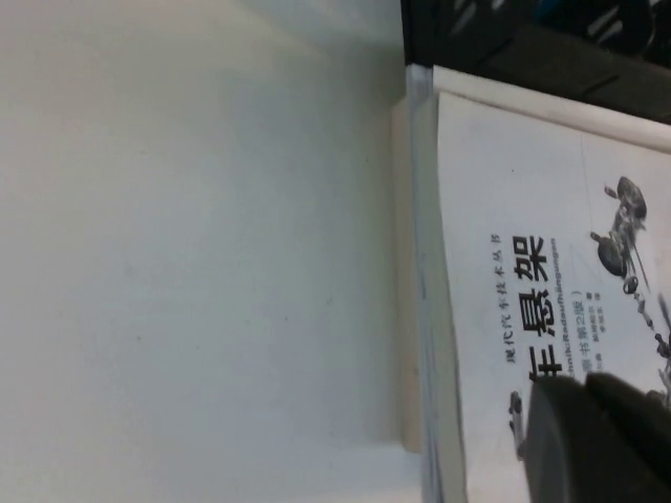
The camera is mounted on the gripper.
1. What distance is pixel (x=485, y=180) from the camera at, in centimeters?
approx. 33.8 cm
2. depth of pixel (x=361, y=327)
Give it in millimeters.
approx. 331 mm
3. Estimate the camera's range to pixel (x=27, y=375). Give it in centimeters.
approx. 24.6 cm
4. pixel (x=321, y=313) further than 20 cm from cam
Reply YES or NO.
YES
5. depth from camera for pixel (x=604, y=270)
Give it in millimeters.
approx. 359 mm
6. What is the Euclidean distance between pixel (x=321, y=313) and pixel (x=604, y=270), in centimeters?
approx. 16.5 cm
